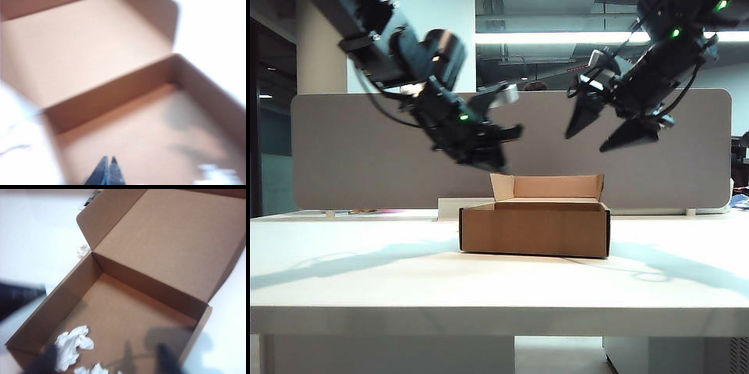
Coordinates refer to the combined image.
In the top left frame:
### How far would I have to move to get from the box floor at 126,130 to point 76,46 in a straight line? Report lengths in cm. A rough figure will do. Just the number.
14

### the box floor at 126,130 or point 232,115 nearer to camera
point 232,115

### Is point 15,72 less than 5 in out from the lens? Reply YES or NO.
NO.

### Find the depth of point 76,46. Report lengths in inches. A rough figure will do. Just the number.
10

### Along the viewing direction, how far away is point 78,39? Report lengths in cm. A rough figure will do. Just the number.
25

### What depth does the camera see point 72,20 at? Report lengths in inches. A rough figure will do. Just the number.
11

